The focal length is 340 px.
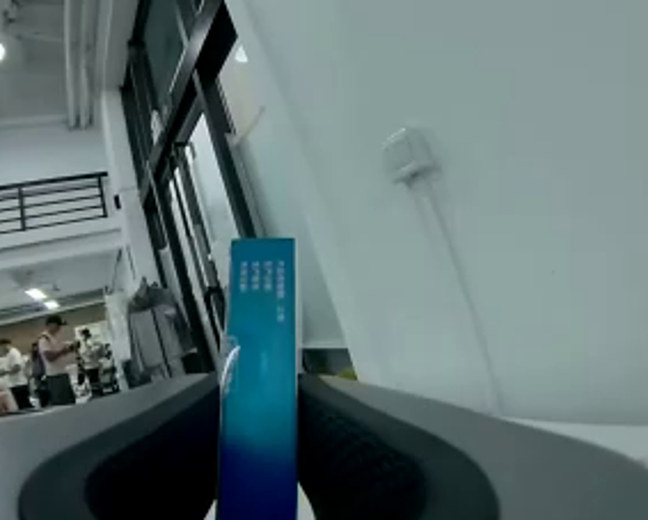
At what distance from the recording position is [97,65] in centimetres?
367.7

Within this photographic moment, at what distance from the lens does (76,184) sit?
4.296 metres

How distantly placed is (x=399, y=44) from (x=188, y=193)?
7.883ft

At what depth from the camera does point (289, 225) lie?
5.768 feet

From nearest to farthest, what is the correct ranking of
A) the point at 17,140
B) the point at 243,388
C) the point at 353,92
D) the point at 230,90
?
1. the point at 243,388
2. the point at 353,92
3. the point at 230,90
4. the point at 17,140

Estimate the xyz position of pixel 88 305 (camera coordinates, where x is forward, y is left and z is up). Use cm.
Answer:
(497.9, 393.6, -89.9)

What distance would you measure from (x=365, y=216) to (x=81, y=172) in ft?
17.567

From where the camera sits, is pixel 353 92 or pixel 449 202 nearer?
pixel 449 202

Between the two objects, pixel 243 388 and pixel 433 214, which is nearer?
pixel 243 388

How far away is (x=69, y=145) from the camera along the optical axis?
4297 millimetres

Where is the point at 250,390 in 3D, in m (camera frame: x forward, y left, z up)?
(0.092, 0.019, -0.036)

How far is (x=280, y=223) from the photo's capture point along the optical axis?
5.962 feet

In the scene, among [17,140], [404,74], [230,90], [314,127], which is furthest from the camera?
[17,140]

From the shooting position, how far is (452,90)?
1.878ft

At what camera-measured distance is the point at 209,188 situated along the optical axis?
2392 mm

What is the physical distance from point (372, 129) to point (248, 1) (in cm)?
71.9

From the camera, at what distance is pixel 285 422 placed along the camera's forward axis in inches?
3.57

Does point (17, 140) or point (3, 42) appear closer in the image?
point (3, 42)

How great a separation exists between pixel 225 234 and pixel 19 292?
4764mm

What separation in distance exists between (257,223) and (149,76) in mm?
2961

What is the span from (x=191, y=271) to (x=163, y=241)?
1182mm

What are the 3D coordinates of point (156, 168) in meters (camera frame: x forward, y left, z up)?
(3.087, 1.677, 0.907)

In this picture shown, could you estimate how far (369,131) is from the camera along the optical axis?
746mm
